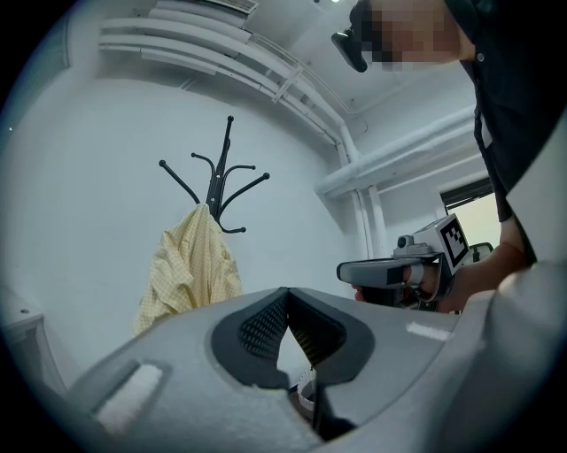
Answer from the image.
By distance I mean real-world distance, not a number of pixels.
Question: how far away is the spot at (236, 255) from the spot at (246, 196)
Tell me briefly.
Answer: ~0.420 m

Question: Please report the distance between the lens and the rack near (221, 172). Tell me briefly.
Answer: Maybe 0.460 m.

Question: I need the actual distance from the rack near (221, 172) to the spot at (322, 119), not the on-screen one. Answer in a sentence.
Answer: They're about 1.600 m apart.

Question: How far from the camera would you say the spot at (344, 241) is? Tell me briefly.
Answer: Somewhere near 1.629 m.

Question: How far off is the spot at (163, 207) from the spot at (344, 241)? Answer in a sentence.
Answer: It comes to 1.787 m.

